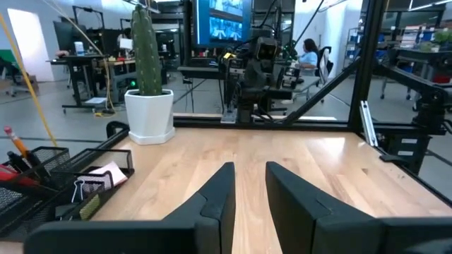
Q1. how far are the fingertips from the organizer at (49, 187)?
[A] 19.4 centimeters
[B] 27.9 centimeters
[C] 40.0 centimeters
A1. C

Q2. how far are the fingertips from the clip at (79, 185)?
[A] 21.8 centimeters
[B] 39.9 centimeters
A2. B

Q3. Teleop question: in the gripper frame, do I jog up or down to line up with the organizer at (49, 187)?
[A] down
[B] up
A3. A

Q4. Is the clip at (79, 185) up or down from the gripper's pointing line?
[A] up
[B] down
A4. B

